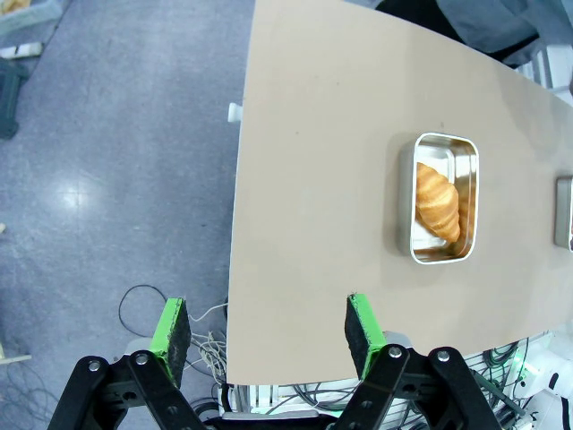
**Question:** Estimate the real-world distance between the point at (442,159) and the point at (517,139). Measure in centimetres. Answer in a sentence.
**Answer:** The distance is about 22.0 cm.

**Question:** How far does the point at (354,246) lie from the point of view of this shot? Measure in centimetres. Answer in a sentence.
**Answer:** It's 46.2 cm away.

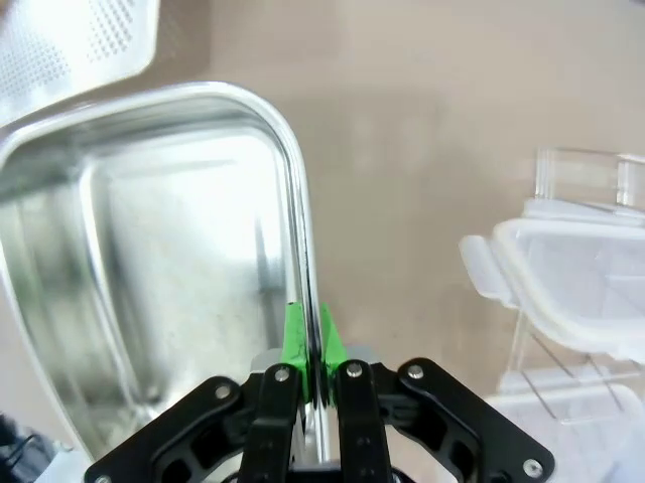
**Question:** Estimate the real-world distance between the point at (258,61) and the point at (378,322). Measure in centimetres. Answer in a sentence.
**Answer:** The distance is about 23.6 cm.

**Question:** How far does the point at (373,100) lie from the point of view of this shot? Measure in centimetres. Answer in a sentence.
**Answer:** It's 26.2 cm away.

